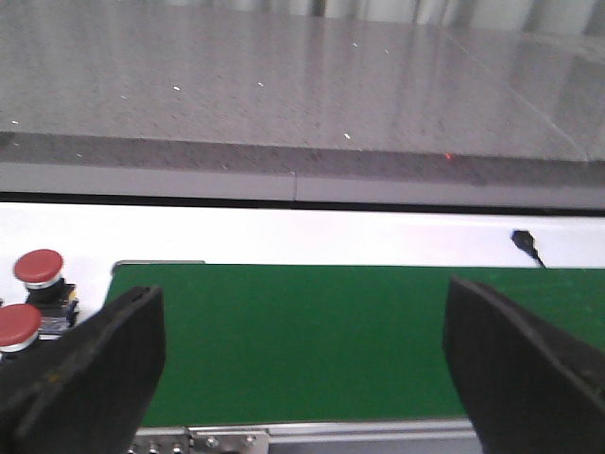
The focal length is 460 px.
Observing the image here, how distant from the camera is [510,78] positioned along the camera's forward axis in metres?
0.847

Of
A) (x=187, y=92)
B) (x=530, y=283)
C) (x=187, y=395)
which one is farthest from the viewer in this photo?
(x=187, y=92)

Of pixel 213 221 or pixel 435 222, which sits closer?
pixel 213 221

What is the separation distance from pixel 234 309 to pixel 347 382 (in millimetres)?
107

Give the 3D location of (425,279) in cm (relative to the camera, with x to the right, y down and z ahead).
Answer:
(11.3, 6.6, 43.1)

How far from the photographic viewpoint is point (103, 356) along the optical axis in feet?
0.271

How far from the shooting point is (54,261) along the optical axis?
0.399 m

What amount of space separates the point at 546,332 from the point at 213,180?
1.749 feet

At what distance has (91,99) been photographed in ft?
2.002

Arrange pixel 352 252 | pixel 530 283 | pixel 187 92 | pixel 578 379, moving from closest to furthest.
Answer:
pixel 578 379 < pixel 530 283 < pixel 352 252 < pixel 187 92

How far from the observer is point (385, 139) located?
60.0 cm

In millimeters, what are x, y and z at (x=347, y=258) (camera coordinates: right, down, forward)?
(52, 61, 553)

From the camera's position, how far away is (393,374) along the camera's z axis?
34.5 centimetres

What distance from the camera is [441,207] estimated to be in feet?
2.126

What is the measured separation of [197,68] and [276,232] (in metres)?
0.326

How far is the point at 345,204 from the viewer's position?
25.21 inches

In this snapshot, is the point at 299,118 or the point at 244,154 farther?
the point at 299,118

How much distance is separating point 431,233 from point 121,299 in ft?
1.799

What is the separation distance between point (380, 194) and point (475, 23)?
2.240 ft

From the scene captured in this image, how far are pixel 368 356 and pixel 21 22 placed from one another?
85.4 centimetres

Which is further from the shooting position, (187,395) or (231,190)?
(231,190)

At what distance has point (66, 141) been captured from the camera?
0.539 metres

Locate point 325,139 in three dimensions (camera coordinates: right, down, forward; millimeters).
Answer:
(28, -86, 585)
